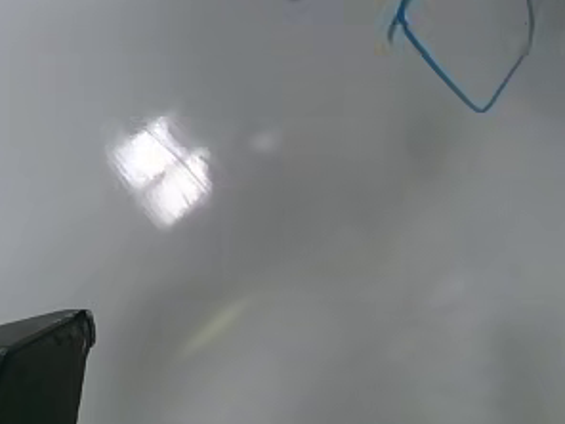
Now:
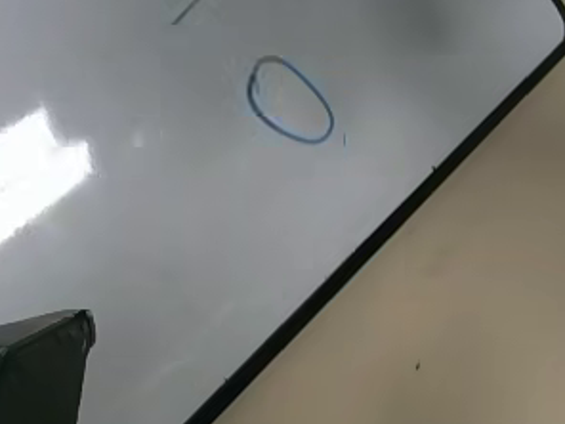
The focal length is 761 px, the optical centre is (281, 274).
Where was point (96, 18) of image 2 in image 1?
[409, 113]
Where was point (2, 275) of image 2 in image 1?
[328, 419]
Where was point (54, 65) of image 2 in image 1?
[369, 176]
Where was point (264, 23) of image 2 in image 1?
out of view
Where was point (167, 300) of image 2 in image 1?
out of view
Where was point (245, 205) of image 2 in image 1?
out of view
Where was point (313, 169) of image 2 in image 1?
out of view
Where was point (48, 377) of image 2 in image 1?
on the gripper
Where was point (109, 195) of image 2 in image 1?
[430, 318]
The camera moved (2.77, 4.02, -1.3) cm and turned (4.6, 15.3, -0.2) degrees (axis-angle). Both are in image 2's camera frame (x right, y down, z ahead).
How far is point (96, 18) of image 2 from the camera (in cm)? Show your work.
Match in image 1: (409, 113)
Lens distortion: small
Corrected for the turn = (409, 113) rotated by (-4.6, -15.3, 0.2) degrees = (204, 177)
Disparity in y = 177 - 18 = 159 px
Pixels from centre = 177 - 274 = -97 px
Depth = (focal length · move down - pixels from centre · move ahead) / disparity = (761 · 4.02 - (-97) · (-1.3)) / 159 = (3059.22 - 126.1) / 159 = 2933.12 / 159 = 18.4 cm
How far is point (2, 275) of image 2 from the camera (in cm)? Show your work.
Match in image 1: (328, 419)
Lens distortion: small
Corrected for the turn = (328, 419) rotated by (-4.6, -15.3, 0.2) degrees = (121, 487)
Disparity in y = 487 - 275 = 212 px
Pixels from centre = 487 - 274 = 213 px
Depth = (focal length · move down - pixels from centre · move ahead) / disparity = (761 · 4.02 - 213 · (-1.3)) / 212 = (3059.22 - (-276.9)) / 212 = 3336.12 / 212 = 15.7 cm
